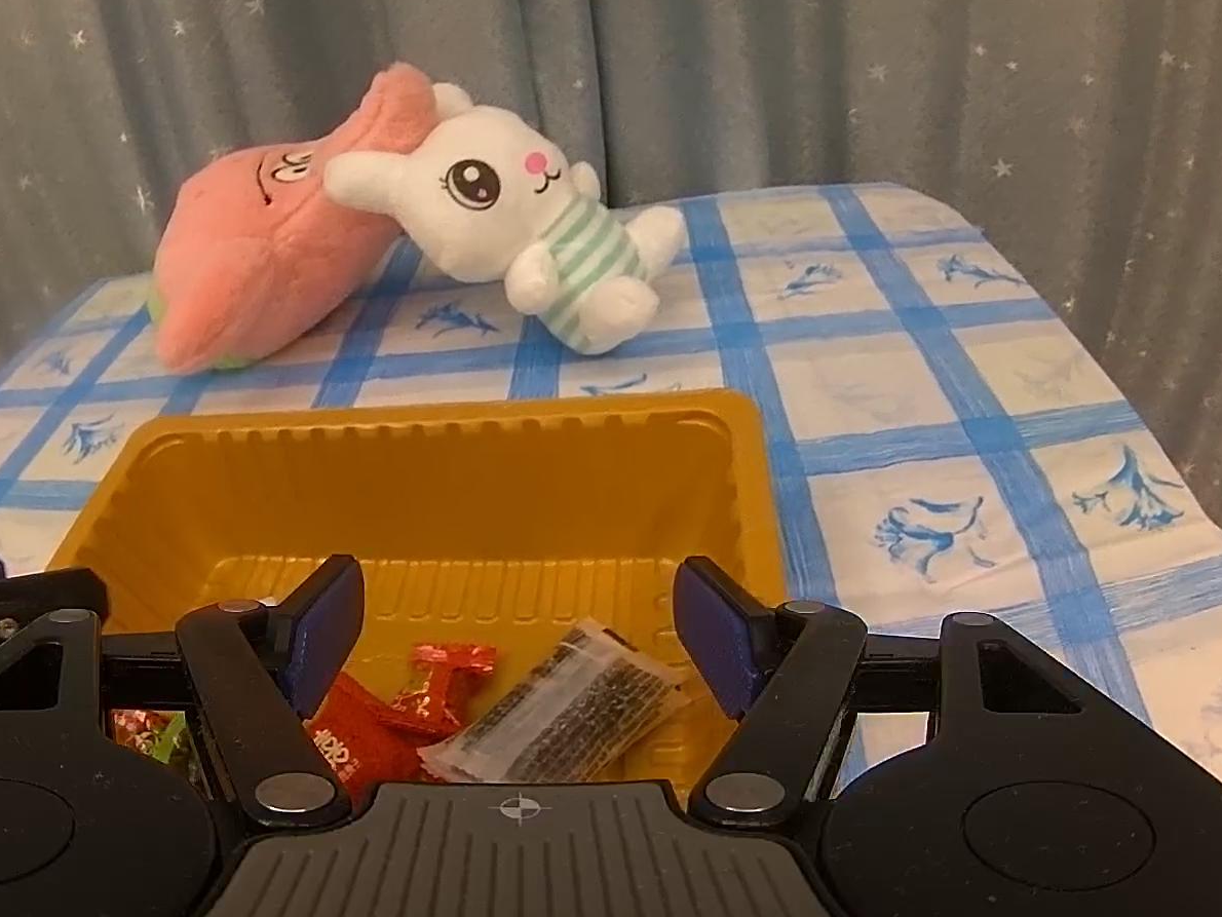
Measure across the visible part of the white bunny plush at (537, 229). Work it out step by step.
Real size ≈ 15.3 cm
Edge pixels: (410, 153), (660, 302)
Size in the image = sqrt((660 - 410)^2 + (302 - 153)^2) = 291 px
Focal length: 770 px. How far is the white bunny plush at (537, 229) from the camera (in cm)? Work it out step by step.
Depth = focal length * real size / size in the image = 770 * 15.3 / 291 = 40.5 cm
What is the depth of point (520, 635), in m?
0.286
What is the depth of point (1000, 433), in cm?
32.2
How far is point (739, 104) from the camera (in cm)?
56.3
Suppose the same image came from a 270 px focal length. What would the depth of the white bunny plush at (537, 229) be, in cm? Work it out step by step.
Depth = focal length * real size / size in the image = 270 * 15.3 / 291 = 14.2 cm
